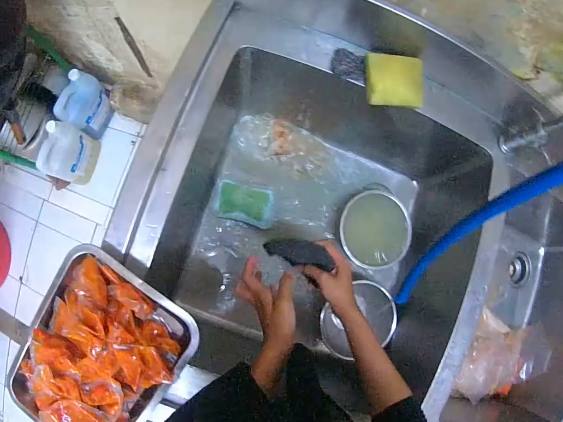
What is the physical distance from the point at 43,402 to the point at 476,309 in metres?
0.72

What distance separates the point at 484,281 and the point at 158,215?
555 millimetres

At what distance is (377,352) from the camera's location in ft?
1.52

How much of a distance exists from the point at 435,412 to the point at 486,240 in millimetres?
312

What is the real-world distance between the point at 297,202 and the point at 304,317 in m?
0.27

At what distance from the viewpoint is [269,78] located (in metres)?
0.77

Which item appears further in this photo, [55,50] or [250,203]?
[55,50]

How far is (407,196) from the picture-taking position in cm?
82.6

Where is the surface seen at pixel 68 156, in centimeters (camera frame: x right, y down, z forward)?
(-74.0, -19.7, 99.7)

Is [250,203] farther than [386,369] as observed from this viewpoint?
Yes

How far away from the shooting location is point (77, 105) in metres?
0.98

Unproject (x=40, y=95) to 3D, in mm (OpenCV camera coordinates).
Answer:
(-797, -402, 869)

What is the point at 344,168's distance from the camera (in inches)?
31.67

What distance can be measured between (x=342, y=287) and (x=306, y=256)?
81mm

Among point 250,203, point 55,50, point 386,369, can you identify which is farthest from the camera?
point 55,50

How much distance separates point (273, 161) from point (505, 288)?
780 mm

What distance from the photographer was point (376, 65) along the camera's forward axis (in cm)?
47.9

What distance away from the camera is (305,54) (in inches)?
20.33

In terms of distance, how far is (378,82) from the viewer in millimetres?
488

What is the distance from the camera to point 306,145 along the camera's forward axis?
79.2cm

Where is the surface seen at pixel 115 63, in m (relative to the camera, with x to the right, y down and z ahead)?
(-0.555, -0.516, 0.971)

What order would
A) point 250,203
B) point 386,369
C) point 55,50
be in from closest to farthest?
point 386,369
point 250,203
point 55,50
